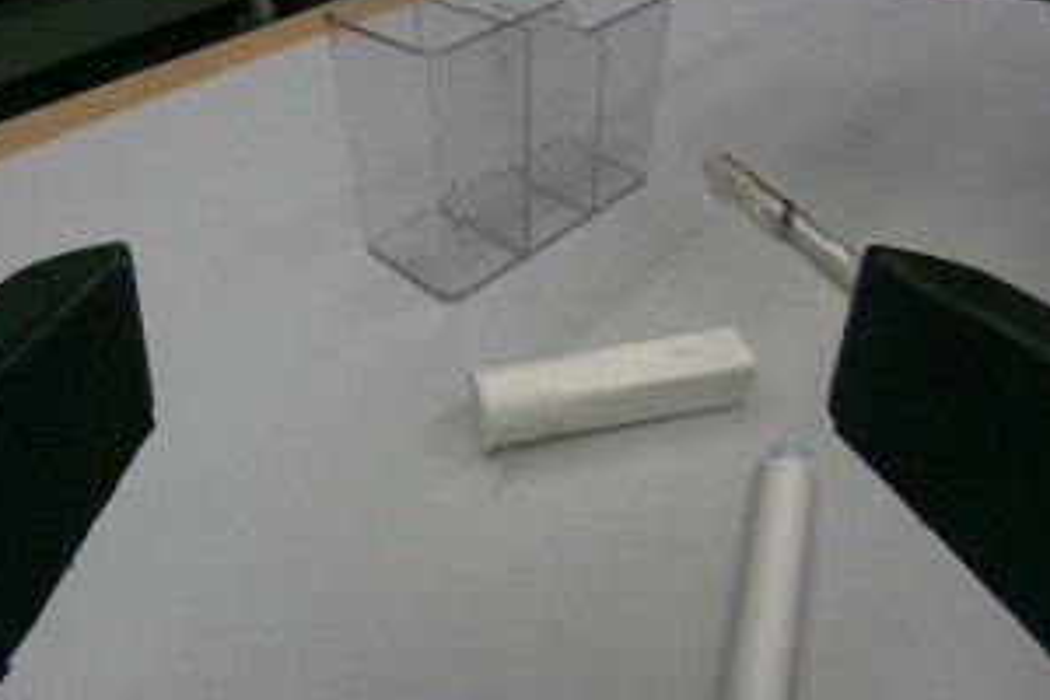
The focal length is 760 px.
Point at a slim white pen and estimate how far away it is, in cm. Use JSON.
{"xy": [754, 680], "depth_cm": 17.5}
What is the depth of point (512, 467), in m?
0.239
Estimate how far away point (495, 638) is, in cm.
19.8
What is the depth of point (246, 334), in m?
0.298
